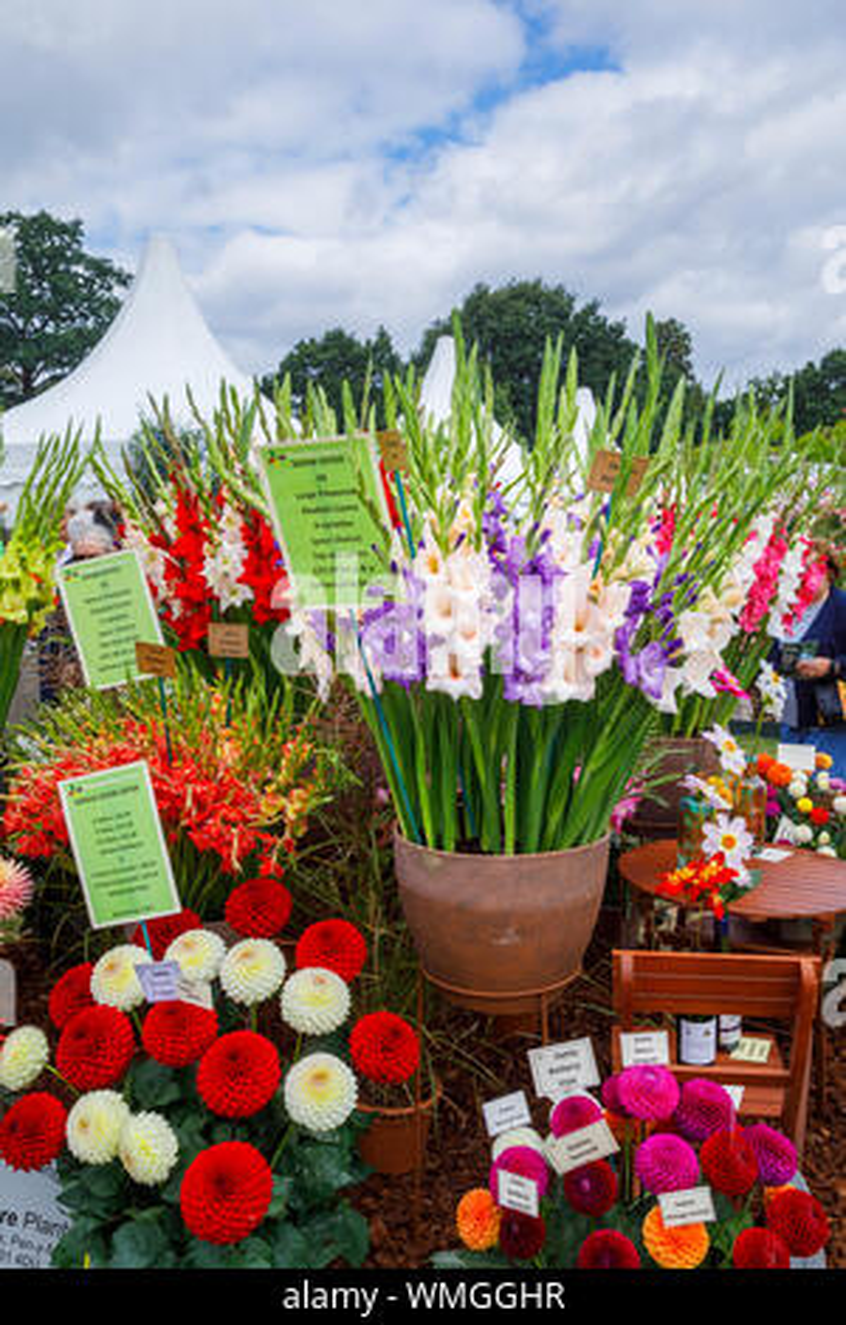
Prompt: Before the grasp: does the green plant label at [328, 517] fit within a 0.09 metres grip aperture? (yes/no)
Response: no

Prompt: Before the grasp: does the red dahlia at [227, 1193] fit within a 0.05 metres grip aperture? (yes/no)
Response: no

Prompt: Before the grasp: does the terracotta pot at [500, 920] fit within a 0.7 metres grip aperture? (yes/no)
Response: yes

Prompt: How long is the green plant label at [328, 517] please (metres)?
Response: I'd put the green plant label at [328, 517] at 0.29 metres.

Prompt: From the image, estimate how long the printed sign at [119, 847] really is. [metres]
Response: My estimate is 0.26 metres.

